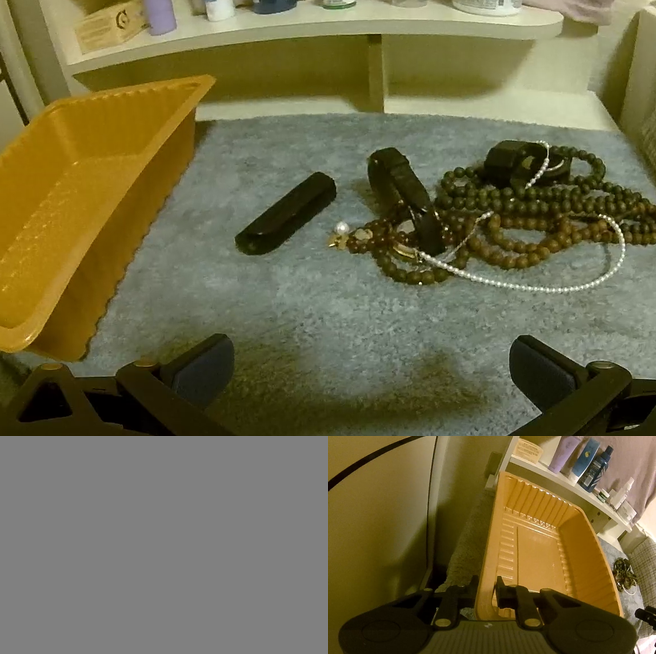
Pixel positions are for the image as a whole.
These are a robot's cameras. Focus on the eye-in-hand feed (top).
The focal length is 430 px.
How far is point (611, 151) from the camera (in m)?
0.328
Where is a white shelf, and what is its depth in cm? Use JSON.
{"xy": [316, 25], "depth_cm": 31.9}
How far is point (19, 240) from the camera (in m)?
0.295
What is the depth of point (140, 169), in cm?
23.6
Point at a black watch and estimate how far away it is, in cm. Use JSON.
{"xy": [515, 161], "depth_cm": 26.9}
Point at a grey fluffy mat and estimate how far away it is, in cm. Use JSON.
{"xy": [316, 298], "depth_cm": 24.1}
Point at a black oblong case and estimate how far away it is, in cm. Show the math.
Pixel: (285, 213)
Edge pixels: (242, 252), (332, 179)
Span in the image = sqrt((332 - 242)**2 + (252 - 179)**2) = 116 px
Real span ~ 7.8 cm
Distance from the camera = focal length * real span / span in the image = 430 * 7.8 / 116 = 28.9 cm
